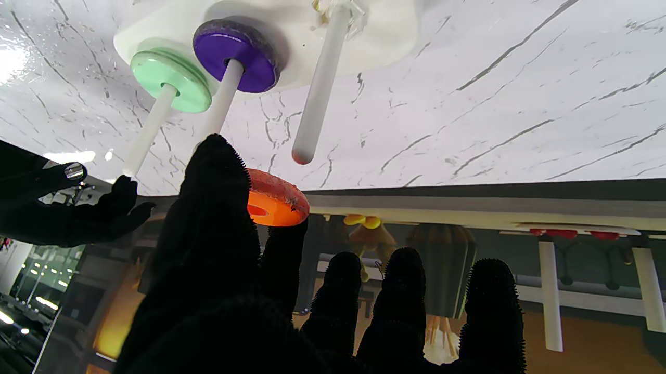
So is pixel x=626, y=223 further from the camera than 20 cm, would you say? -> Yes
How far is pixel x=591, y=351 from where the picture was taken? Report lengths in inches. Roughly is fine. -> 18 in
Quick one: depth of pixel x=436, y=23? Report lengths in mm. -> 178 mm
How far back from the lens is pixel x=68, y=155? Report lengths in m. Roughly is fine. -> 0.61 m
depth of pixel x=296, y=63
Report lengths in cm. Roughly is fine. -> 19 cm
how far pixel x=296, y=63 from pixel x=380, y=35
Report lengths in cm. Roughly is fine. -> 6 cm
